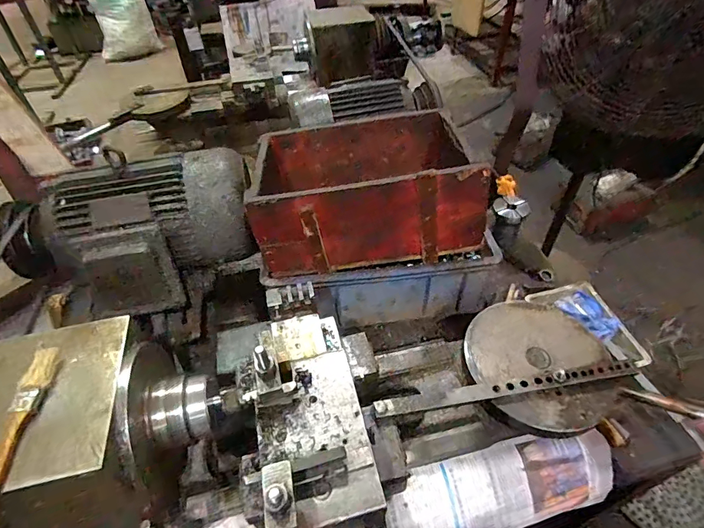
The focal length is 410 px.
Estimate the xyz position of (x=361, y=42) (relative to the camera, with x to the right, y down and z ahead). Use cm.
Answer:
(2.6, -62.0, 114.0)

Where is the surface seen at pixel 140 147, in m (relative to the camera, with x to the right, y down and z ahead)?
(-0.675, -0.374, 1.303)

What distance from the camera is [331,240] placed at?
2.145ft

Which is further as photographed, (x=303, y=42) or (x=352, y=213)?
(x=303, y=42)

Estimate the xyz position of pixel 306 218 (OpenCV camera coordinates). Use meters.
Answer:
(-0.070, -0.071, 0.632)

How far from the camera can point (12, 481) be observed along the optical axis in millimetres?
314

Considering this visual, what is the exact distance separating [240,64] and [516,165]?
158.2 cm

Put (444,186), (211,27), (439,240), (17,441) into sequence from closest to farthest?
(17,441), (444,186), (439,240), (211,27)

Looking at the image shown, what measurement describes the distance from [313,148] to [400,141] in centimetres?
16.4

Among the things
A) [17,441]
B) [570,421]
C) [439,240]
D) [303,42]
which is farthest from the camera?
[303,42]

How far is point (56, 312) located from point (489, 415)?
0.854 m

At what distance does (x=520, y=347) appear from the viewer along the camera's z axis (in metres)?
0.557

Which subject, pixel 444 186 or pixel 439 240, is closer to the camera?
pixel 444 186

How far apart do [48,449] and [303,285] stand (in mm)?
340

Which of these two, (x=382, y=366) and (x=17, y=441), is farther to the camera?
(x=382, y=366)

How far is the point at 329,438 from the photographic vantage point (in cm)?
42.6

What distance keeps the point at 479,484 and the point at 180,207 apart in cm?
57.8

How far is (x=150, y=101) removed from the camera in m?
1.188

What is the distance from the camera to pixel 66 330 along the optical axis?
0.411 metres

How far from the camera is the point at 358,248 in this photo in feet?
2.176

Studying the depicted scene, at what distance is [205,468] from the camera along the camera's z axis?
1.664ft

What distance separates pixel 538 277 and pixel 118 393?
74.7 centimetres

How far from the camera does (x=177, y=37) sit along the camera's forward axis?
2.418m
